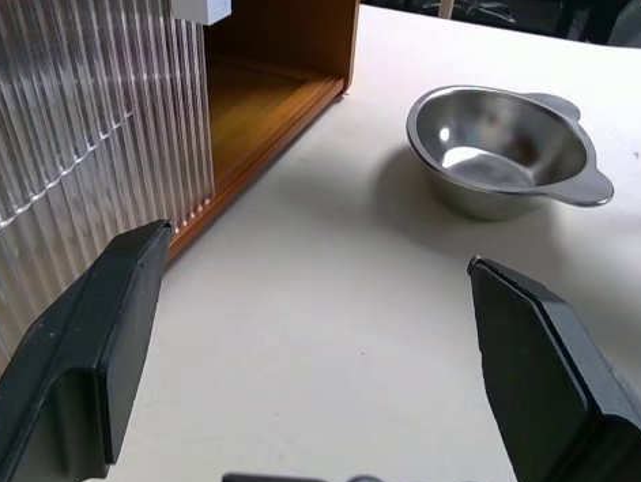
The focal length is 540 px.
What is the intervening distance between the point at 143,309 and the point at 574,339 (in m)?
0.07

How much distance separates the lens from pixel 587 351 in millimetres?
80

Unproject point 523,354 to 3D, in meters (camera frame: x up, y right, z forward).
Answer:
(-0.018, 0.033, 0.090)

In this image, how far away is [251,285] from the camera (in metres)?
0.28

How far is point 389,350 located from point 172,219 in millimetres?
124

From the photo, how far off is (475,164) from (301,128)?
124 millimetres

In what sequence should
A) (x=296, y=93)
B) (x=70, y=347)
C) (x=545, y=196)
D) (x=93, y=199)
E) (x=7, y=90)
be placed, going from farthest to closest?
(x=296, y=93) > (x=545, y=196) > (x=93, y=199) > (x=7, y=90) > (x=70, y=347)

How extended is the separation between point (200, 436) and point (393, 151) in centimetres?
24.4

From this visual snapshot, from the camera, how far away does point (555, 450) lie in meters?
0.08

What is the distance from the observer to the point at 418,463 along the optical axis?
20.9 cm

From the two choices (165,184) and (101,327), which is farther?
(165,184)

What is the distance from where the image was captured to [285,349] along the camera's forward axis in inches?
9.67

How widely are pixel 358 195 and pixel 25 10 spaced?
0.22 metres

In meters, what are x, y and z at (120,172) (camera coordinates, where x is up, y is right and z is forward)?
(0.029, -0.084, 0.219)

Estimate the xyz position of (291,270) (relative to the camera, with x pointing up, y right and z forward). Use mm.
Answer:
(-15, -16, 287)

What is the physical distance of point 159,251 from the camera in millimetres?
100

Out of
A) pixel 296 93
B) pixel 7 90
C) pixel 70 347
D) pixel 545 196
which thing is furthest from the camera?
pixel 296 93

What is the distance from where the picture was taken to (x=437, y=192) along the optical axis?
0.34 metres

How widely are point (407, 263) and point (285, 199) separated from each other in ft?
0.29

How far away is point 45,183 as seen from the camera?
0.601 feet

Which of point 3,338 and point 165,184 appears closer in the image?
point 3,338

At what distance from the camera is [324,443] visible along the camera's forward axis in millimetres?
213

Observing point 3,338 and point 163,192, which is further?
point 163,192
